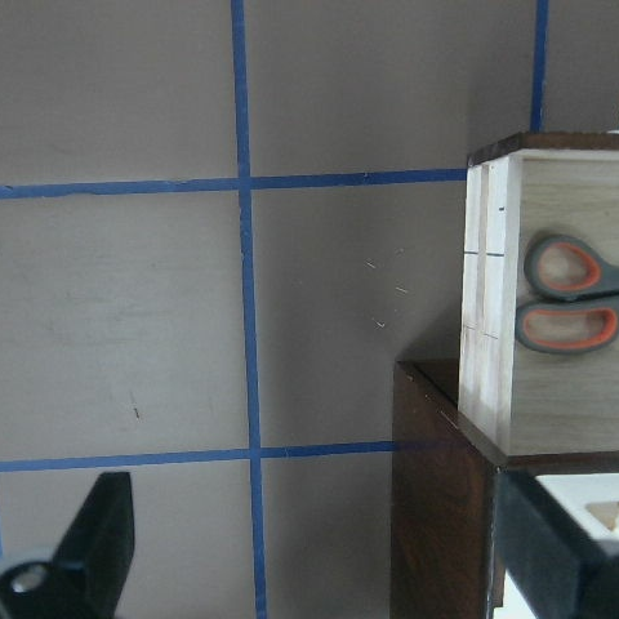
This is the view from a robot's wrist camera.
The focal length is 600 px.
Along the gripper's pointing direction, the handle at [577, 328] lies ahead of the fingertips by 9.2 inches.
The horizontal offset in the image from the tool tip to the handle at [577, 328] is 7.6 inches to the right.
Aligning the fingers with the handle at [577, 328], as seen in the wrist camera, takes a vertical move of 0.9 inches up.
